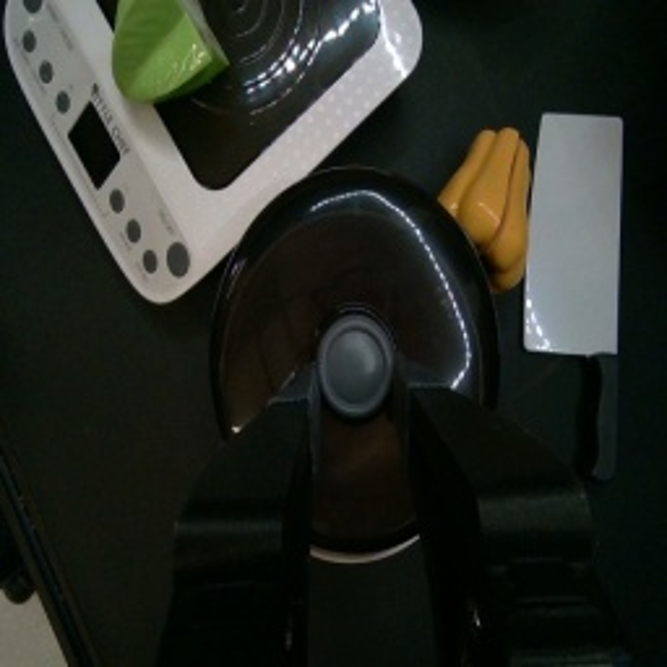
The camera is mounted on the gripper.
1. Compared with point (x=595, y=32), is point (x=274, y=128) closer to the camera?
yep
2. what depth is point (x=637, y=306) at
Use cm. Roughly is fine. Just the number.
24
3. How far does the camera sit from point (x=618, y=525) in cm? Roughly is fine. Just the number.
23
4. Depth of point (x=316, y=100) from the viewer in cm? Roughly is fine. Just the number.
20
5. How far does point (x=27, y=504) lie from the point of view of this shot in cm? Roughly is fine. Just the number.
23
